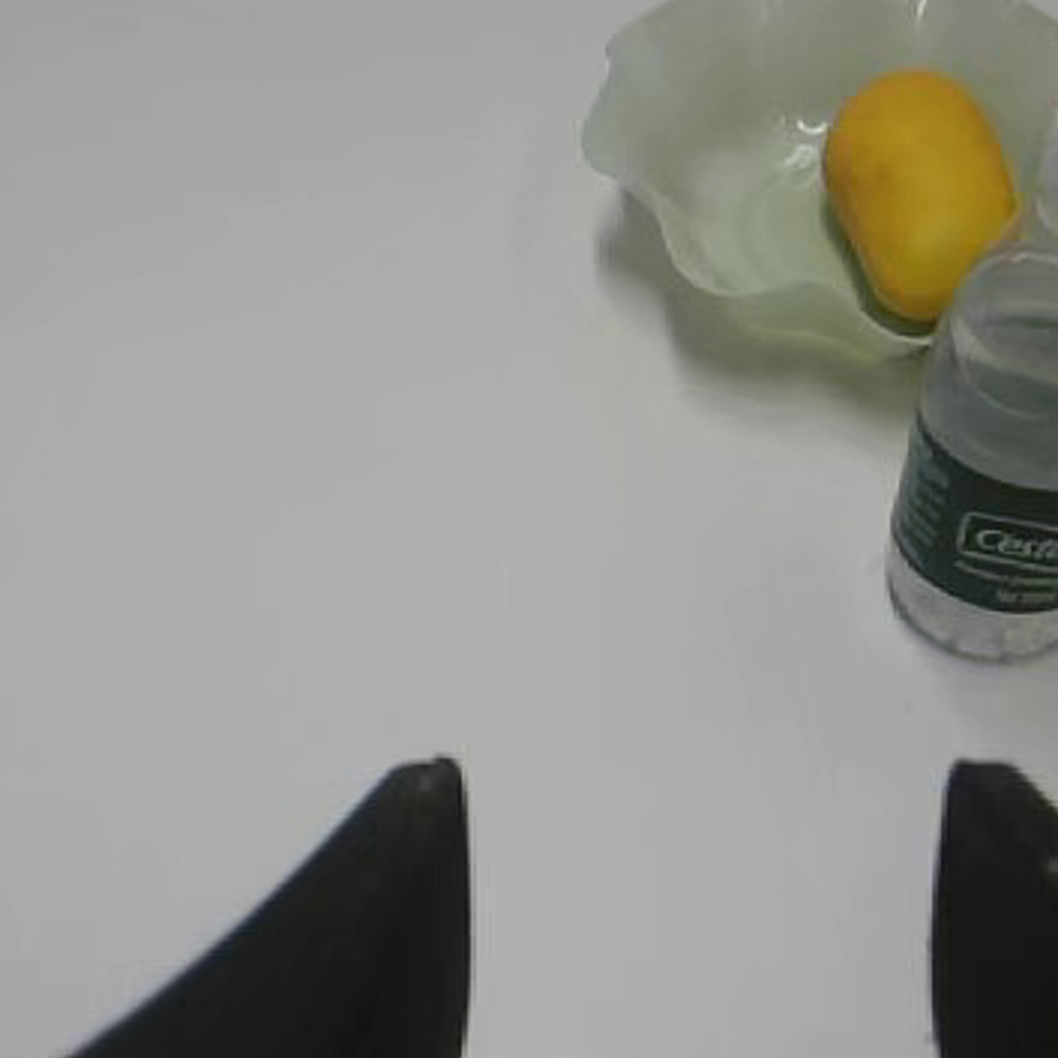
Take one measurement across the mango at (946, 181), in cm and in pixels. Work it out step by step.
True size ≈ 6.0 cm
Opposite edges: (844, 229), (1002, 156)
Size in the image = √((1002 - 844)² + (229 - 156)²) = 174 px
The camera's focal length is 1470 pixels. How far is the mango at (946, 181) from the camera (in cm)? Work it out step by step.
Distance = focal length × true size / size in the image = 1470 × 6.0 / 174 = 50.7 cm
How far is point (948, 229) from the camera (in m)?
0.496
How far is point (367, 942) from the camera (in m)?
0.089
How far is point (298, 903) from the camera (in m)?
0.093
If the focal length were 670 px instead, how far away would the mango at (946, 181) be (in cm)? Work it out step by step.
Distance = focal length × true size / size in the image = 670 × 6.0 / 174 = 23.1 cm
